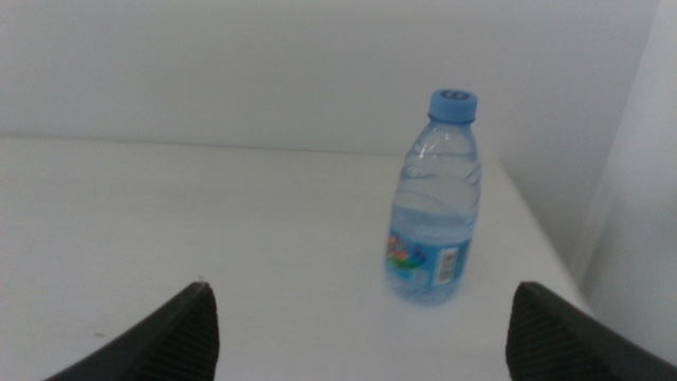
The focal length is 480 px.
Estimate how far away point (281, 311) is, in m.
0.365
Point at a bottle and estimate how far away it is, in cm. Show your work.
Location: (436, 201)
Opposite edges: (416, 302), (458, 90)
Span in the image = sqrt((458 - 416)**2 + (302 - 90)**2) = 216 px
Actual span ~ 16.2 cm
Distance from the camera = focal length * actual span / span in the image = 480 * 16.2 / 216 = 36.0 cm
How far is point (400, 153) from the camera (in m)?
0.649
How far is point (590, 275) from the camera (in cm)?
66.1
